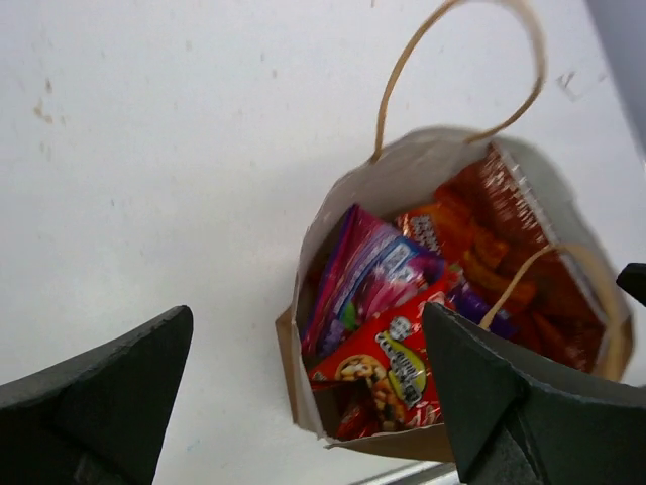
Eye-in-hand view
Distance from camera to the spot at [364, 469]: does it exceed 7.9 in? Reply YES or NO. YES
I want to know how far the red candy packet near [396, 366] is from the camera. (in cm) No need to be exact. 26 cm
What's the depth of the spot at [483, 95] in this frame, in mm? 584 mm
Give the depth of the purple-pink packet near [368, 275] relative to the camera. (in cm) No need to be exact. 30 cm
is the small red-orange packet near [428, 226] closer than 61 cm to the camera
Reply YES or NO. YES
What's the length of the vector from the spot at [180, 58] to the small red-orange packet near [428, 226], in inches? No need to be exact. 15 in
